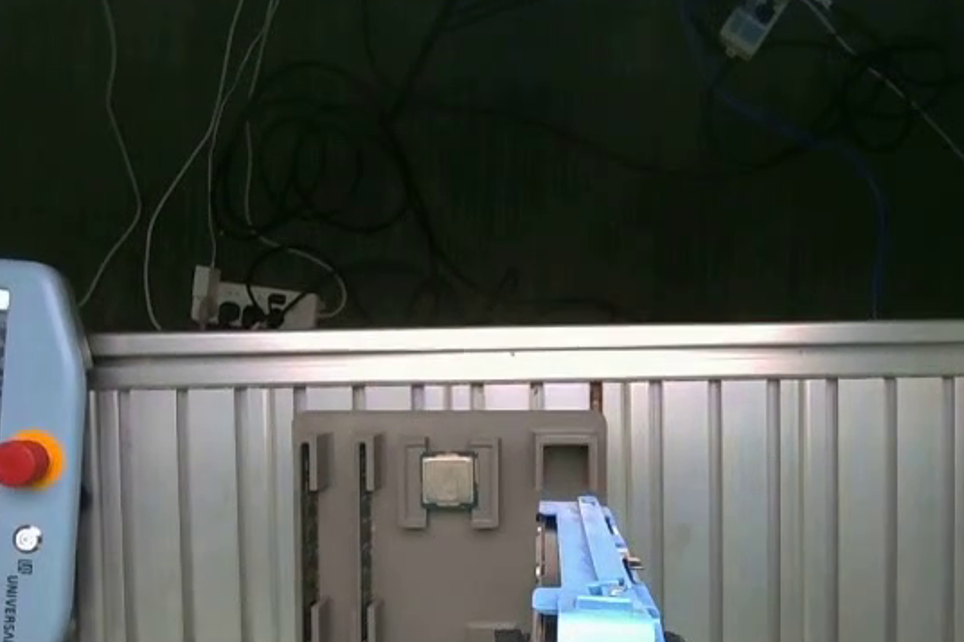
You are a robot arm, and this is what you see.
### What's the length of the vector from the small square chip near (450, 481) to the power strip near (245, 299)? Use meters.
0.973 m.

### Compared to 0.06 m, is the small square chip near (450, 481) wider? (Y/N)
N.

### Compute the depth of the disk near (596, 641) in camera coordinates. Use meters.
0.123 m.

